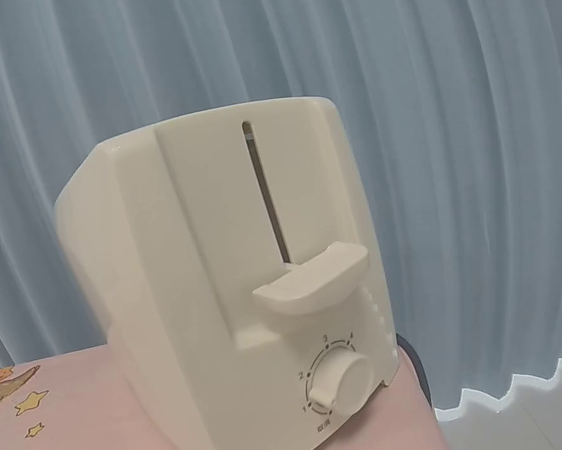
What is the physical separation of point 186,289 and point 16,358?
1.219 m

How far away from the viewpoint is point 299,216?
13.7cm

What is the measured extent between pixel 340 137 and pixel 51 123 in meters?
0.911

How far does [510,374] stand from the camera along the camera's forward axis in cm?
90.0

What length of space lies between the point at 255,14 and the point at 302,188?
2.541ft

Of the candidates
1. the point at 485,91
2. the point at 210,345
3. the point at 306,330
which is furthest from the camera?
the point at 485,91

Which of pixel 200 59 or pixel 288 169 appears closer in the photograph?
pixel 288 169

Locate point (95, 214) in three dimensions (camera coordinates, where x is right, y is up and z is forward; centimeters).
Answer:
(-6.7, 0.6, 11.1)

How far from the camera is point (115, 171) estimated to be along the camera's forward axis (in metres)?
0.095

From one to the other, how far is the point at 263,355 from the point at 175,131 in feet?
0.280

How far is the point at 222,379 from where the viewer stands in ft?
0.354

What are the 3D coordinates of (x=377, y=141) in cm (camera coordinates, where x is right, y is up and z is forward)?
(23.2, 20.4, 79.7)

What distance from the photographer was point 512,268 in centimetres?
81.5

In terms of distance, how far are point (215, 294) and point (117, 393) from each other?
0.204 metres

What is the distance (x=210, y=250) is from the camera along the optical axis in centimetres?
10.9

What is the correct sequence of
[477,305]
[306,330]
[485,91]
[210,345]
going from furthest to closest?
[477,305], [485,91], [306,330], [210,345]

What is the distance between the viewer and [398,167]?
807 millimetres

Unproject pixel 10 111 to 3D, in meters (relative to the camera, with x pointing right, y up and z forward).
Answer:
(-0.727, 0.356, 0.741)

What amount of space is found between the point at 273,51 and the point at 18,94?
684 millimetres

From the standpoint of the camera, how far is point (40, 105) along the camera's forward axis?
75.5 cm

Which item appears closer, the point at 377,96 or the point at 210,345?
the point at 210,345

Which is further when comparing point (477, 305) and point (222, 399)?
point (477, 305)

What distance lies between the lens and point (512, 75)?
2.402ft
